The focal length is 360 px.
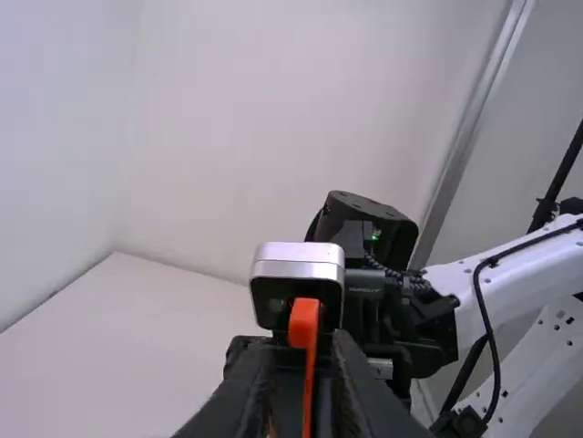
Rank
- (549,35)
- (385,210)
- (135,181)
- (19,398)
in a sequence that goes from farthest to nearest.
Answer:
(135,181), (549,35), (19,398), (385,210)

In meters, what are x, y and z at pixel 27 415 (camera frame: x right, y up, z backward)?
(-0.373, -0.264, -0.484)

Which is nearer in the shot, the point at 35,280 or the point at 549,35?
the point at 35,280

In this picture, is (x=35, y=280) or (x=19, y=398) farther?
(x=35, y=280)

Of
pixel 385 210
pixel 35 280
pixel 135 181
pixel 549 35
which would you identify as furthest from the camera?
pixel 135 181

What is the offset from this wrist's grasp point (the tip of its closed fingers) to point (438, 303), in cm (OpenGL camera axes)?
(11.5, -3.2, -19.8)

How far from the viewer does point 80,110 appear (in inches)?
27.29

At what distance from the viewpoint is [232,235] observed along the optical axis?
95.3cm

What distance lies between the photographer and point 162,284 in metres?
0.879

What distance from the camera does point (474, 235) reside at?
0.895 m

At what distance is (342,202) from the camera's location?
0.249 meters

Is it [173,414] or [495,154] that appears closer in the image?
[173,414]

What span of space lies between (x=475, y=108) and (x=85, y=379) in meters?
0.942

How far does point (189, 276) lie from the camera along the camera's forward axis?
954 millimetres

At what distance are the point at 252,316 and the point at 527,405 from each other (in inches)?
23.63

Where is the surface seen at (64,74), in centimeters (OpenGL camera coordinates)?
(-41.7, 26.2, -62.3)

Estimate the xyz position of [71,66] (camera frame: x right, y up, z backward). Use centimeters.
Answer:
(-41.2, 28.2, -63.6)

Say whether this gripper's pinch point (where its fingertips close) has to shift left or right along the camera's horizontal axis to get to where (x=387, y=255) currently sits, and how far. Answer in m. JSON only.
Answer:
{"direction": "right", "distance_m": 0.063}

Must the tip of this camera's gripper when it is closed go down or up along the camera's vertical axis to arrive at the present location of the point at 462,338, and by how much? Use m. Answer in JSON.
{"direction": "down", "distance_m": 0.064}

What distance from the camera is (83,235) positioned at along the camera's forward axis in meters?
0.808

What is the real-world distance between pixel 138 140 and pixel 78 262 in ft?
1.059

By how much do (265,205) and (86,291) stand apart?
17.77 inches

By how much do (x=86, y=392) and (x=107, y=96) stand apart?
58.9cm

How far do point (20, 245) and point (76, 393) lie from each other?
0.279 metres

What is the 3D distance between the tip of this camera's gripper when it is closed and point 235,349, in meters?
0.118

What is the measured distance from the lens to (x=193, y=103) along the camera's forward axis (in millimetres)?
861

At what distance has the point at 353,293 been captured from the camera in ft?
0.562
